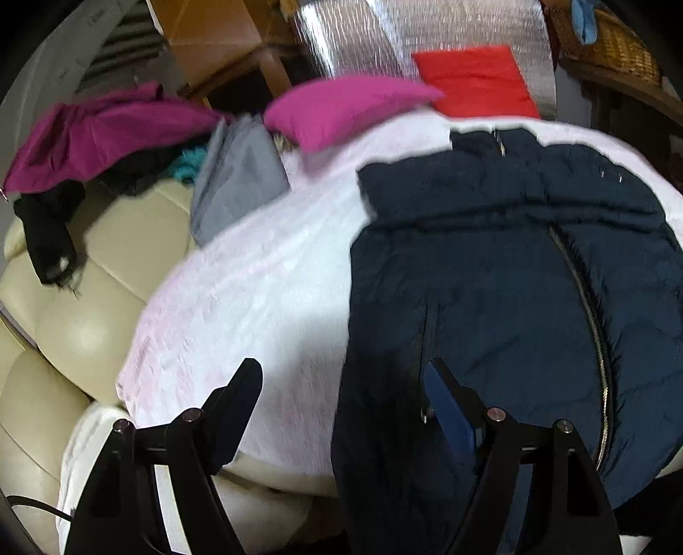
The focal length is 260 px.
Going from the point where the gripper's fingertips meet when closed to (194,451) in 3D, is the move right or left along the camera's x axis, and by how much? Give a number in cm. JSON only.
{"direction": "left", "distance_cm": 4.0}

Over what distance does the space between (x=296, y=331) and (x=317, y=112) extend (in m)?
0.492

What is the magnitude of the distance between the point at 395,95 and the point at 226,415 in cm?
68.0

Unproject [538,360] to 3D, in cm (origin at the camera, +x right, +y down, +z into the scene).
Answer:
(15.8, 5.6, 15.9)

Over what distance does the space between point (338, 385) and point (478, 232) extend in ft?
0.717

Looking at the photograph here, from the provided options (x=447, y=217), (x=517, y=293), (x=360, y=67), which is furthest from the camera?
(x=360, y=67)

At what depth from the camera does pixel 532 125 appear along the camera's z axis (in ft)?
1.528

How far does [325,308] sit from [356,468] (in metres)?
0.166

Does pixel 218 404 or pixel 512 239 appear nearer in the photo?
pixel 218 404

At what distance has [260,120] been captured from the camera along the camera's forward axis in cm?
62.8

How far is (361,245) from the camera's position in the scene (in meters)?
0.304

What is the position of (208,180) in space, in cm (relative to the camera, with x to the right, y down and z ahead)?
(-33.5, -27.9, 55.4)

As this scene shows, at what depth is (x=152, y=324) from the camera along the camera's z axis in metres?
0.382

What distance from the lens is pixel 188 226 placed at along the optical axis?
524 mm

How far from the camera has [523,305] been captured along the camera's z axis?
0.610 ft

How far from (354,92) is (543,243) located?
535mm

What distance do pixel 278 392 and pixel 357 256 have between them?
17.2 cm

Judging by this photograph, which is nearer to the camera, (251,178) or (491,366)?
(491,366)

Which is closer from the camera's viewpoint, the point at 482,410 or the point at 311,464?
the point at 482,410

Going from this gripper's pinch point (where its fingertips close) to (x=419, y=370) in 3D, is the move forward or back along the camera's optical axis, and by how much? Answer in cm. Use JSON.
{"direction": "forward", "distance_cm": 6.7}

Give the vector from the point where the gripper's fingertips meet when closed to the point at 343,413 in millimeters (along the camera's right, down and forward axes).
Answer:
(2, 66, 69)

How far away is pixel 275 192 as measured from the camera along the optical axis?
1.881 ft

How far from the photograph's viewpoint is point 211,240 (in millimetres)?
525

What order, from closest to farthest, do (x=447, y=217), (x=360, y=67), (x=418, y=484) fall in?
(x=418, y=484)
(x=447, y=217)
(x=360, y=67)

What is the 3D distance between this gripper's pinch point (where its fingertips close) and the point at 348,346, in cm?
10.5

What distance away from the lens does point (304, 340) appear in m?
0.263

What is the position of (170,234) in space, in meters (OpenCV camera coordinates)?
(-0.384, -0.128, 0.485)
